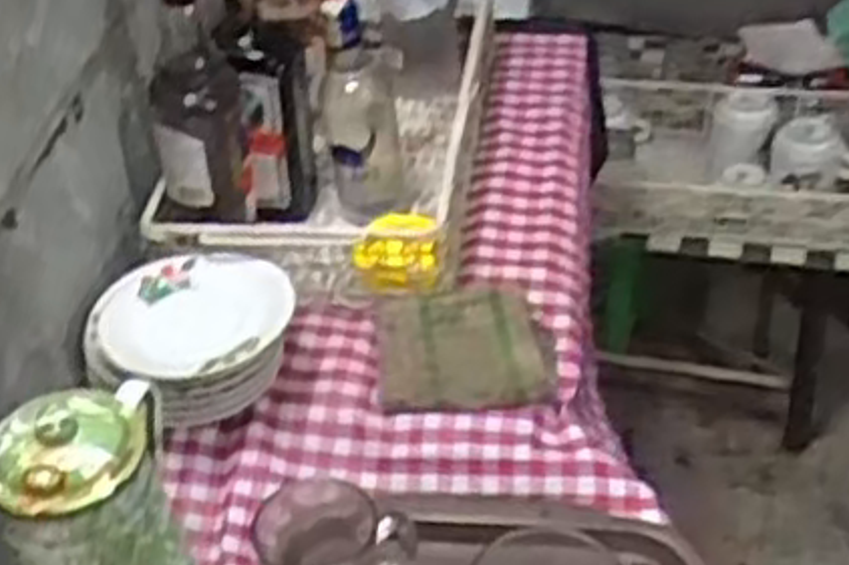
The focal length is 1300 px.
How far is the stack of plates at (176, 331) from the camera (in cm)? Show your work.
Opposite edges: (83, 338), (286, 338)
Actual size ≈ 15.8 cm
Size in pixels = 286 - 83 = 203 px
Distance = focal length * actual size / size in pixels = 1300 * 15.8 / 203 = 101.2 cm
